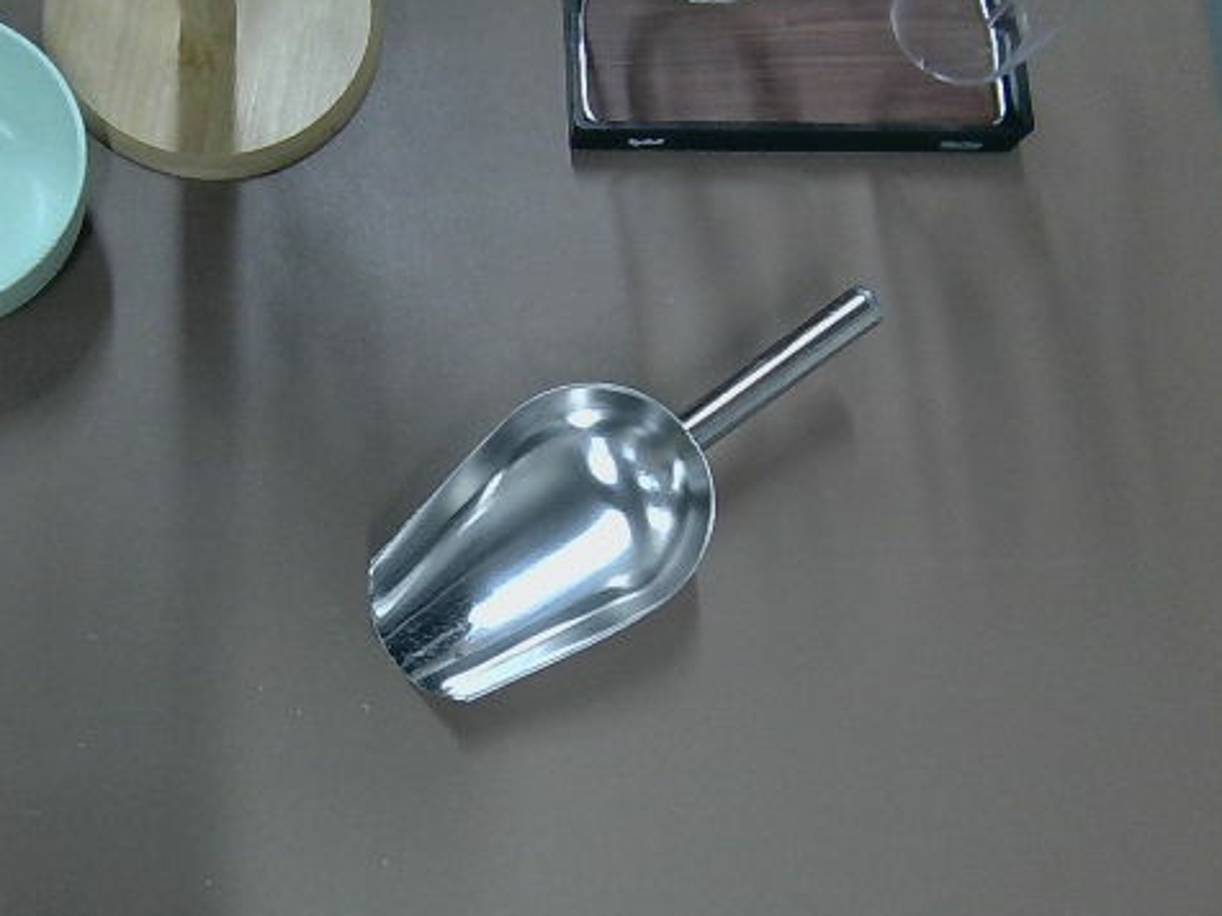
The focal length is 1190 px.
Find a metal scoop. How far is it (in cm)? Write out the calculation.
Location: (574, 521)
Edge pixels: (548, 392), (704, 549)
Apparent span = sqrt((704 - 548)**2 + (549 - 392)**2) = 221 px
Physical span ~ 8.9 cm
Depth = focal length * physical span / apparent span = 1190 * 8.9 / 221 = 47.9 cm
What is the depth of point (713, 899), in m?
0.482
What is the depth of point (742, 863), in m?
0.486
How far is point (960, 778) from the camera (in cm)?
49.8
